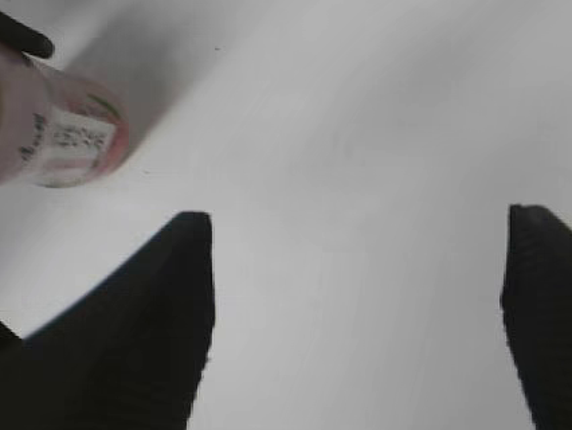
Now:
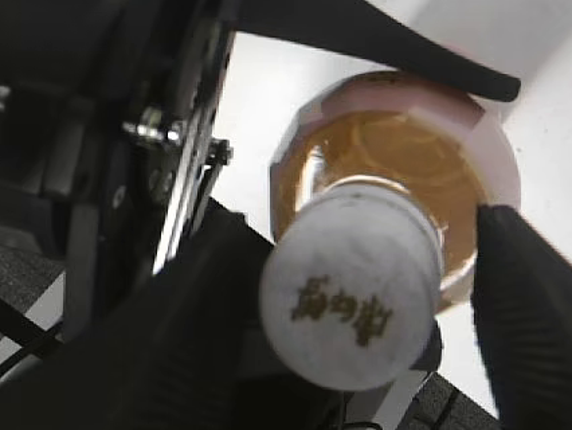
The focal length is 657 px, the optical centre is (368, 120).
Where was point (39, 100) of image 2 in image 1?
out of view
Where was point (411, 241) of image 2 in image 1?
out of view
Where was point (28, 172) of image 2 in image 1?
out of view
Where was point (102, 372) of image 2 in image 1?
on the gripper
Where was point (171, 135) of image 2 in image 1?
out of view
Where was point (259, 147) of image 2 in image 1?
out of view
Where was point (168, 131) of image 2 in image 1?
out of view
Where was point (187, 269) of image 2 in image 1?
on the gripper
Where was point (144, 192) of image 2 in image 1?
out of view
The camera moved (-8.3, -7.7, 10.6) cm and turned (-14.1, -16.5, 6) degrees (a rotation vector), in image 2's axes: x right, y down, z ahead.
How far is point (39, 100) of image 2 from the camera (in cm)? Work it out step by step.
In image 1: out of view, so can't triangulate
Estimated depth ≈ 12.6 cm
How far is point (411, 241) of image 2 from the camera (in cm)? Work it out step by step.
In image 1: out of view, so can't triangulate
Estimated depth ≈ 10.8 cm
